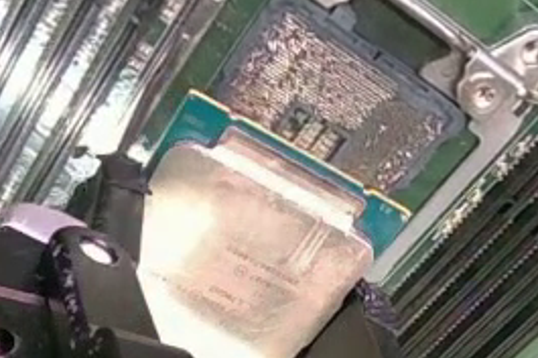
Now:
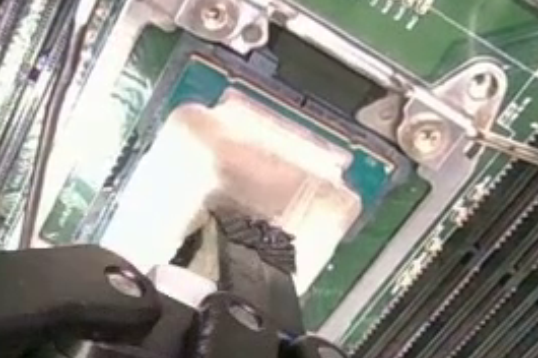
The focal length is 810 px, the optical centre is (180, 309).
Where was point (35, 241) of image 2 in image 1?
hidden
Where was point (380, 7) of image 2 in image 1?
out of view
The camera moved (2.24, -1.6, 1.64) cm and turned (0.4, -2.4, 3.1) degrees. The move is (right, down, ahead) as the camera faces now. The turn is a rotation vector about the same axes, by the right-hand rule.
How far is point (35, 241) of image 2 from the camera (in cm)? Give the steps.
Match in image 1: hidden, so can't triangulate
Estimated depth ~ 17.4 cm
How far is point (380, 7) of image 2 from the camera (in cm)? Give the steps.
Match in image 1: out of view, so can't triangulate
Estimated depth ~ 14.5 cm
